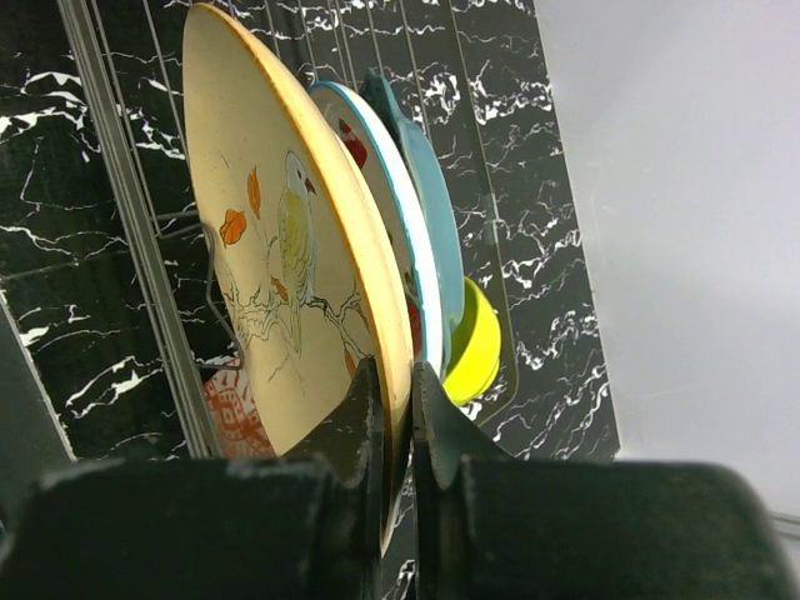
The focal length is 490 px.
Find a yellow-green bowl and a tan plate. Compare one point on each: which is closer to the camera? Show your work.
Yellow-green bowl: pixel (473, 369), depth ≈ 33.3 cm
Tan plate: pixel (304, 261), depth ≈ 18.6 cm
Compare the depths: 18.6 < 33.3
Closer: tan plate
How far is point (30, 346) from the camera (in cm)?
26.7
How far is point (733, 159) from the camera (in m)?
0.604
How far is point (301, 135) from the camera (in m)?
0.116
